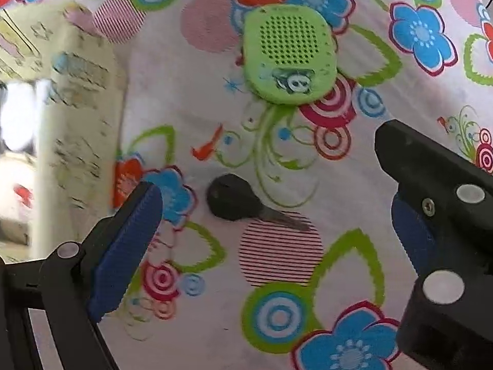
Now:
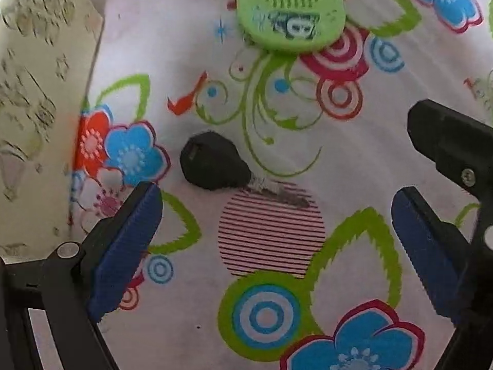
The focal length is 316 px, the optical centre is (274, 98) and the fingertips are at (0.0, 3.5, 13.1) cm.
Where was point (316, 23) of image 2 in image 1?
[312, 79]
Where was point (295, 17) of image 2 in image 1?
[295, 74]
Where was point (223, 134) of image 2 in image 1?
[239, 175]
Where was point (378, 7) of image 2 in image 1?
[364, 59]
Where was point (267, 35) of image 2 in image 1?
[271, 90]
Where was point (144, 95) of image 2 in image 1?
[171, 144]
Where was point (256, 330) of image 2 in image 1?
[271, 328]
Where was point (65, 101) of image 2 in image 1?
[107, 153]
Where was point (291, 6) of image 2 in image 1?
[290, 63]
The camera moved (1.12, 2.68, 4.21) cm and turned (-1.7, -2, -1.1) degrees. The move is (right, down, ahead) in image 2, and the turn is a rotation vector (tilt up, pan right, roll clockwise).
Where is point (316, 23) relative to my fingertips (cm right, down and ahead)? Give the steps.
Same point in image 1: (312, 79)
Lens distortion: small
Corrected for the turn = (312, 79) rotated by (1.7, 2, 1.1) degrees = (324, 70)
Shift in y = 70 - 23 = 47 px
Pixels from centre = 70 - 98 = -28 px
Depth = (focal length × move down - pixels from centre × move ahead) / shift = (316 × 2.68 - (-28) × 4.21) / 47 = (846.88 - (-117.88)) / 47 = 964.76 / 47 = 20.5 cm
Right of the camera ≈ 2.8 cm
Down from the camera ≈ -5.0 cm
Offset = (right, down, depth) - fingertips = (2.8, -5.0, 20.5) - (0.0, 3.5, 13.1) = (2.8, -8.5, 7.4) cm
Between the fingers? no
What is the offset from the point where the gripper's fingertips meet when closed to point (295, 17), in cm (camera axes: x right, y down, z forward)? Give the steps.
Same point in image 1: (295, 74)
Lens distortion: small
Corrected for the turn = (295, 74) rotated by (1.7, 2, 1.1) degrees = (307, 65)
Shift in y = 65 - 17 = 48 px
Pixels from centre = 65 - 98 = -33 px
Depth = (focal length × move down - pixels from centre × move ahead) / shift = (316 × 2.68 - (-33) × 4.21) / 48 = (846.88 - (-138.93)) / 48 = 985.81 / 48 = 20.5 cm
Right of the camera ≈ 1.4 cm
Down from the camera ≈ -5.4 cm
Offset = (right, down, depth) - fingertips = (1.4, -5.4, 20.5) - (0.0, 3.5, 13.1) = (1.4, -8.9, 7.4) cm
Between the fingers? no
